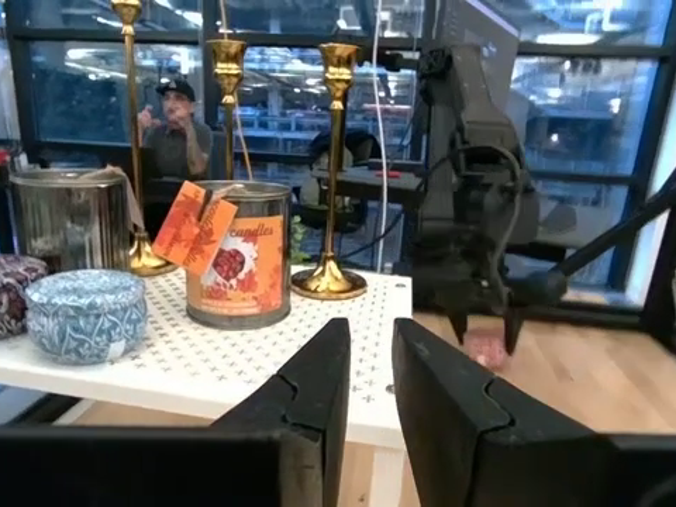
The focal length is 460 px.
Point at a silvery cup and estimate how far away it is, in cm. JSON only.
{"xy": [71, 217], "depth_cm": 31.2}
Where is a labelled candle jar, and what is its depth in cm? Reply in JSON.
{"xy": [240, 254], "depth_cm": 29.7}
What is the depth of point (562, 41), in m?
3.30
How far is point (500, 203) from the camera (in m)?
0.50
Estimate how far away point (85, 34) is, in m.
3.27
